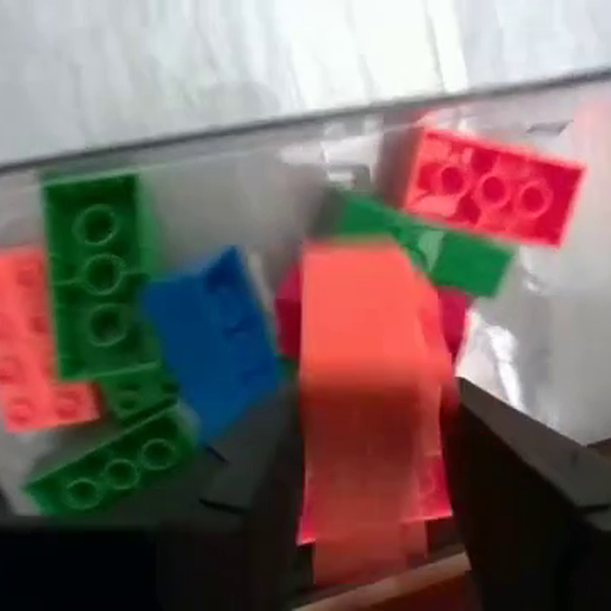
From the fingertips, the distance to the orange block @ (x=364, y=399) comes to 2.0 centimetres.
